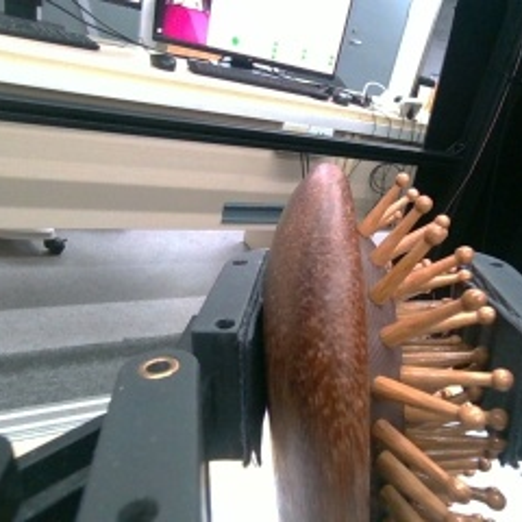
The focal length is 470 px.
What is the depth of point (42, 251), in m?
1.643
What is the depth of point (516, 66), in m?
1.179
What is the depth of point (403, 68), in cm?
480.1
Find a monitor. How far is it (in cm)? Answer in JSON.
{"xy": [281, 33], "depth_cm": 151.4}
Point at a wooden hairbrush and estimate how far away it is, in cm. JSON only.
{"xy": [349, 446], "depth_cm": 6.9}
